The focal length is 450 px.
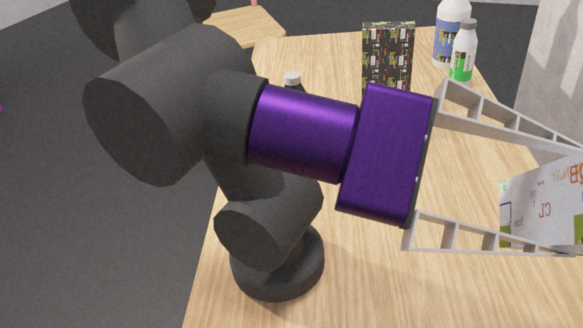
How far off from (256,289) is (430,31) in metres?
0.923

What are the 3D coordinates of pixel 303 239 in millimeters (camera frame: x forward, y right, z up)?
(602, 16, -103)

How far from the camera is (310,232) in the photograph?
613 millimetres

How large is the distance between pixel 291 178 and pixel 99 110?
254mm

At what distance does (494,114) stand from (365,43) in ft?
1.590

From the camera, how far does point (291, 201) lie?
52.1 centimetres

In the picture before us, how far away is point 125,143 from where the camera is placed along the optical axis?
348 mm

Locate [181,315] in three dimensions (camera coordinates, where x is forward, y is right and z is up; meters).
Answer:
(1.330, -0.330, -0.452)

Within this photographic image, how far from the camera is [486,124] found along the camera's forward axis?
0.344 meters

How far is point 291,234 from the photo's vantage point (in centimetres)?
51.4

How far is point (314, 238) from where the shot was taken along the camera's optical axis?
60.2cm

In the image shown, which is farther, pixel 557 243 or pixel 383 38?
pixel 383 38

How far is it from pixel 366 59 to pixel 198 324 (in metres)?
0.547

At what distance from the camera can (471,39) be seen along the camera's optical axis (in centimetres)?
88.5

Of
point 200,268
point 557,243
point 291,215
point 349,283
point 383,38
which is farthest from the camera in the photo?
point 383,38

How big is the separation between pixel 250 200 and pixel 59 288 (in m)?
1.237

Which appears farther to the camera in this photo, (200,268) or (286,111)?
(200,268)

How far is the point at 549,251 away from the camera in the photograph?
0.340 metres

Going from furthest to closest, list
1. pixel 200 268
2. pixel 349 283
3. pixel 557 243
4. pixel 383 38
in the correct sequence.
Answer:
pixel 383 38 → pixel 200 268 → pixel 349 283 → pixel 557 243

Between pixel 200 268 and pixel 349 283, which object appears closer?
pixel 349 283

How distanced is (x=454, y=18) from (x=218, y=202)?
0.637 metres

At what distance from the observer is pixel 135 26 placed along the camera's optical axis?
0.373 meters

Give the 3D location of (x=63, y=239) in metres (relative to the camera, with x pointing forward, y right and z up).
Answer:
(1.627, -0.833, -0.278)
